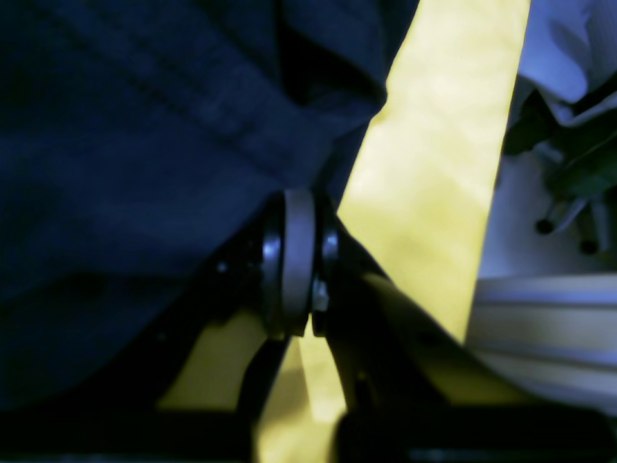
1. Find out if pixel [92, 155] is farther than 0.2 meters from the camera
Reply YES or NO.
NO
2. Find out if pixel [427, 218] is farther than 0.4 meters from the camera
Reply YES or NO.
NO
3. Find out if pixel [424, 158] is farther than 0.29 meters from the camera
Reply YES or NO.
NO
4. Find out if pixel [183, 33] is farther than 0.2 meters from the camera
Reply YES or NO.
NO
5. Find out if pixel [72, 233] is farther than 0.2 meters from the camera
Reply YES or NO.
NO
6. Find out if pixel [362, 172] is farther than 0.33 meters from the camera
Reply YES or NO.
NO
